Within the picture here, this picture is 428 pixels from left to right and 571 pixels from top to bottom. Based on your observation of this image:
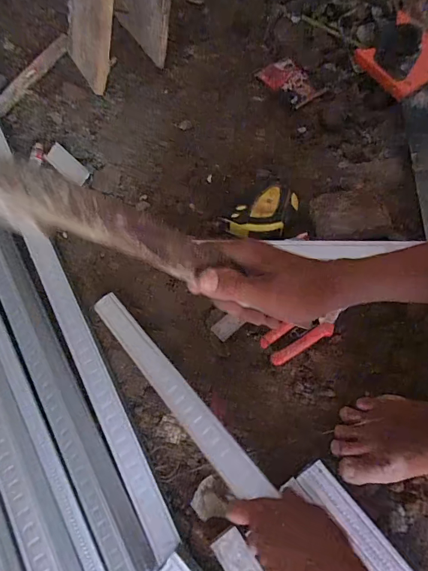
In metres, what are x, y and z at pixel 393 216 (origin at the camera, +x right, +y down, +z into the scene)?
(0.267, -0.103, 0.575)

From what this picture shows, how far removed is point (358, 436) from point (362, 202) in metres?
0.33

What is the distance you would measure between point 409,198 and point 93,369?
52.0 cm

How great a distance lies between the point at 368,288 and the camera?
1.015 feet

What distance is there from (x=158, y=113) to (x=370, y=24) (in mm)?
419

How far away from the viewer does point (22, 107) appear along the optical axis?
691 mm

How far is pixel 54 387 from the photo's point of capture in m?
0.48

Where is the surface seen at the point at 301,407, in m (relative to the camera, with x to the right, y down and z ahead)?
(0.112, 0.156, 0.495)

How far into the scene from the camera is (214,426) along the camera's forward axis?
1.418ft

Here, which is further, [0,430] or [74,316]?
[74,316]

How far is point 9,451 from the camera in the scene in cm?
43.5

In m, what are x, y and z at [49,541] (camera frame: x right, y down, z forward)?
(-0.172, 0.267, 0.403)

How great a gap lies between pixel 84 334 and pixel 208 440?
22.0cm

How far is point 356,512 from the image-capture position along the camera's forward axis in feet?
1.40

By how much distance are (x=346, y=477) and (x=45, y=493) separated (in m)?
0.34

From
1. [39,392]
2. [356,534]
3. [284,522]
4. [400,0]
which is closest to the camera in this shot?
[284,522]

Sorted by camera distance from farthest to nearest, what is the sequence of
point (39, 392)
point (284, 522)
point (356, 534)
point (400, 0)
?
point (400, 0) → point (39, 392) → point (356, 534) → point (284, 522)

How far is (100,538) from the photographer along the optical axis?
1.388 feet

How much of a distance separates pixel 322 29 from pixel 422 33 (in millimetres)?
168

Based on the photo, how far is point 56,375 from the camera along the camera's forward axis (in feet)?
1.61

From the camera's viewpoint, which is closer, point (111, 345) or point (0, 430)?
point (0, 430)

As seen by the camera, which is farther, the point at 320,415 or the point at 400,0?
the point at 400,0

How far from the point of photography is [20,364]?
496mm
